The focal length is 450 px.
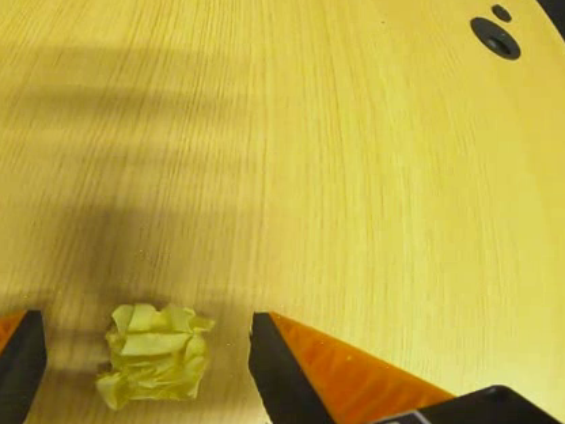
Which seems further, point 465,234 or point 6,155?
point 465,234

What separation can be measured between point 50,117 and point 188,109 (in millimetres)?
65

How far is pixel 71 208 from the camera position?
0.512ft

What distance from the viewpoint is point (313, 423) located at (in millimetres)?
97

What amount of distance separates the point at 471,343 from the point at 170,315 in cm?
14.9

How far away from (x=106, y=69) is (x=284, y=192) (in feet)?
0.362

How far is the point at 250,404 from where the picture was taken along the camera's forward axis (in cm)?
15.1

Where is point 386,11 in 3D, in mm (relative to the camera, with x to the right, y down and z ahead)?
(89, -159, 285)

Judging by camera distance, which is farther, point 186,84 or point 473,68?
point 473,68

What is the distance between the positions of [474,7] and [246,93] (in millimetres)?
285

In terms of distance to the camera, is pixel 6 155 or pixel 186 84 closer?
pixel 6 155

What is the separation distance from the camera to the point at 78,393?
13.1 cm

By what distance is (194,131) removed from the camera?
0.190m

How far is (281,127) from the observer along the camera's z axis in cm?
20.6

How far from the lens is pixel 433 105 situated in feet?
0.823

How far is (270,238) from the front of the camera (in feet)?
0.591

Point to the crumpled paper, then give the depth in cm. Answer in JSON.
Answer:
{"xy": [155, 354], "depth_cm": 13.4}

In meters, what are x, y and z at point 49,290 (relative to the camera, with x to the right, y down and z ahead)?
(-0.083, 0.036, 0.141)
